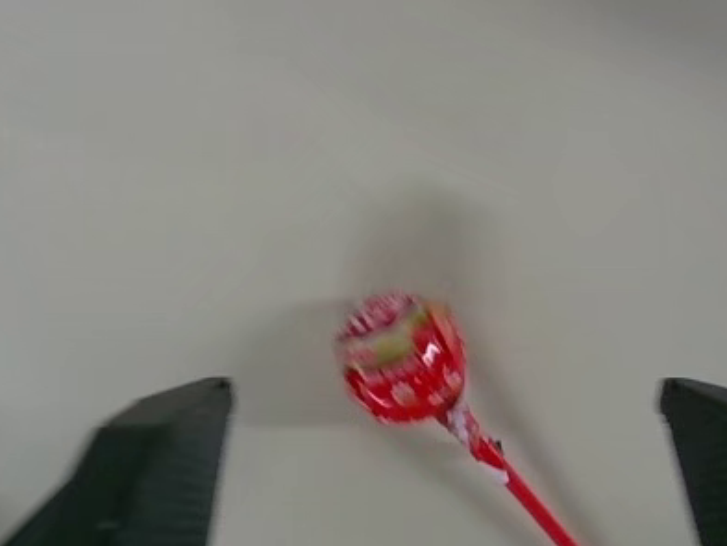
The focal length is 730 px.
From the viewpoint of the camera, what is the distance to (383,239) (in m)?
0.163

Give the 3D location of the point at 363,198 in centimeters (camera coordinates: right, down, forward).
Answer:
(0.0, -1.6, 16.3)

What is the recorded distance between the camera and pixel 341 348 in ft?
0.520

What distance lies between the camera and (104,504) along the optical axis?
2.64 inches

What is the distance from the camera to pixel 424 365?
0.151 m

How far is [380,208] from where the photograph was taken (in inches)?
6.42

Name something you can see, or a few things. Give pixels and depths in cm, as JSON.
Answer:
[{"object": "red lollipop", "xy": [404, 358], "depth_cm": 15.1}]

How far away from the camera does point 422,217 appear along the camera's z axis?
0.536 ft

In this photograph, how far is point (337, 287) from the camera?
0.534 ft

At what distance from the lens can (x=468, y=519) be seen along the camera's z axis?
160 millimetres
